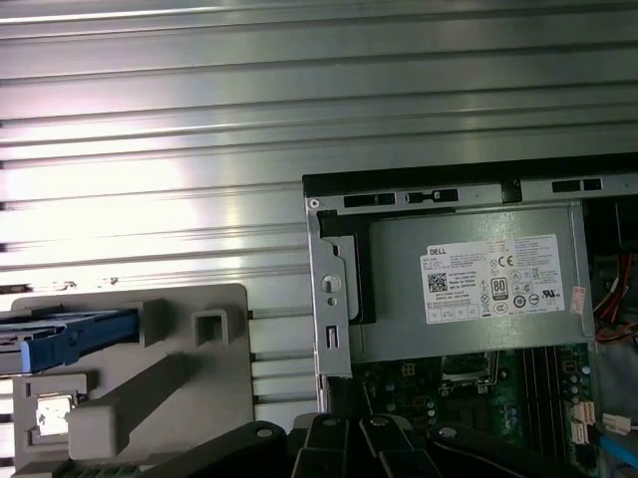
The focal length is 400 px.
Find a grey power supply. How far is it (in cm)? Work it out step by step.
Location: (469, 289)
Edge pixels: (440, 186), (456, 352)
Apparent size = sqrt((456 - 440)**2 + (352 - 186)**2) = 167 px
Actual size ~ 9.1 cm
Depth = focal length * actual size / apparent size = 400 * 9.1 / 167 = 21.8 cm
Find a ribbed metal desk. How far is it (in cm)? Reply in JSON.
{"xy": [300, 100], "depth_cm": 38.2}
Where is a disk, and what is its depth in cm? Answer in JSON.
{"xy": [70, 340], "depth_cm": 23.5}
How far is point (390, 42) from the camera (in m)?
0.386
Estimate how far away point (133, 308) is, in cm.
32.6
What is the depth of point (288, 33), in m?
0.384
